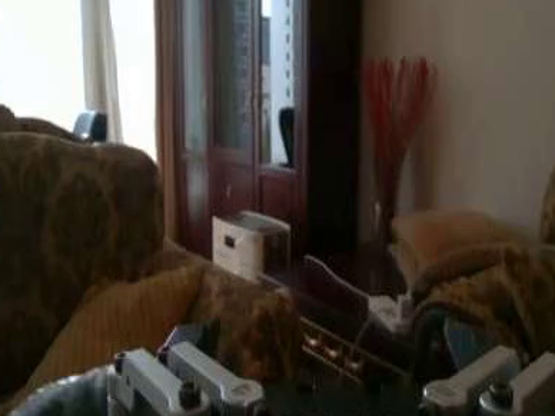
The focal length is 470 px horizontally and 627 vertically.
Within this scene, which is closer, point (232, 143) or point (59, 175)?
point (59, 175)

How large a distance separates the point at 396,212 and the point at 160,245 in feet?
4.407

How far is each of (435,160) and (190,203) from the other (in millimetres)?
1901

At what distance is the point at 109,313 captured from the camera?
1395 millimetres

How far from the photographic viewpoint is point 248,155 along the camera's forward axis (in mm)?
2879

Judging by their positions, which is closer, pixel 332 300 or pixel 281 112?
pixel 332 300

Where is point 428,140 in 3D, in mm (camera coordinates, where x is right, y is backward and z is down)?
(783, -2352, -263)

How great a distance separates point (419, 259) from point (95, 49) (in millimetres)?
2601

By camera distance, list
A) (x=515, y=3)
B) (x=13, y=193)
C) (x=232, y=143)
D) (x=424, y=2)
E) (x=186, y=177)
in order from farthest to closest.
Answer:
(x=186, y=177) > (x=232, y=143) > (x=424, y=2) > (x=515, y=3) > (x=13, y=193)

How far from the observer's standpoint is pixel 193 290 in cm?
138.3

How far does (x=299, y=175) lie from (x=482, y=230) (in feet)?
3.310

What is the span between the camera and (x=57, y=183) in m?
1.518

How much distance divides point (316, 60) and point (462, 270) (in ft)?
3.844

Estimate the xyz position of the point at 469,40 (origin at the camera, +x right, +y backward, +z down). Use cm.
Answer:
(92.0, -213.7, -60.0)

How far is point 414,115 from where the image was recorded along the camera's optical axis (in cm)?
229.7

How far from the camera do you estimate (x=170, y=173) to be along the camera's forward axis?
12.025 feet

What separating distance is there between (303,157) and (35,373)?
59.78 inches

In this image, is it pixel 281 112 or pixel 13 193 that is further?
pixel 281 112

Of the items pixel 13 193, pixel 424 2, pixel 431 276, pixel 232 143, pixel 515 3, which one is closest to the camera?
pixel 13 193

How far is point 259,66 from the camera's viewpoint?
273.3cm

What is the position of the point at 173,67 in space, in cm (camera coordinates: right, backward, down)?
(-79.0, -358.7, -81.3)

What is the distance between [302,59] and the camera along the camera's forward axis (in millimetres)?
2427

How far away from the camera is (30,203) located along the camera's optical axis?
1.466 meters
